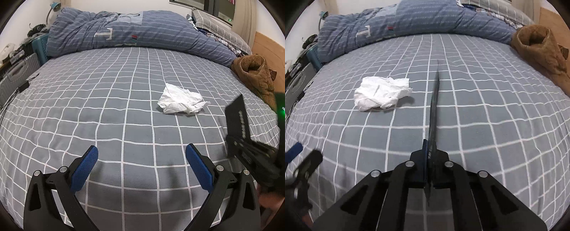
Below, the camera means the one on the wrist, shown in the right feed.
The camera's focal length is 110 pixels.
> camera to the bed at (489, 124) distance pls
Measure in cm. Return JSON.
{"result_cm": 14.7}
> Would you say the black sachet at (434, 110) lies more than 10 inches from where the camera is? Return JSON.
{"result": false}
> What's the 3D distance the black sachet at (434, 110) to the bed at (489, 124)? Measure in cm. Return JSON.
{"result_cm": 8.7}
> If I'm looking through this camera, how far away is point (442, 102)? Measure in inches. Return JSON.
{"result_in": 7.0}
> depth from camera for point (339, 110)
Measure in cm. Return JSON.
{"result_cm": 18.4}
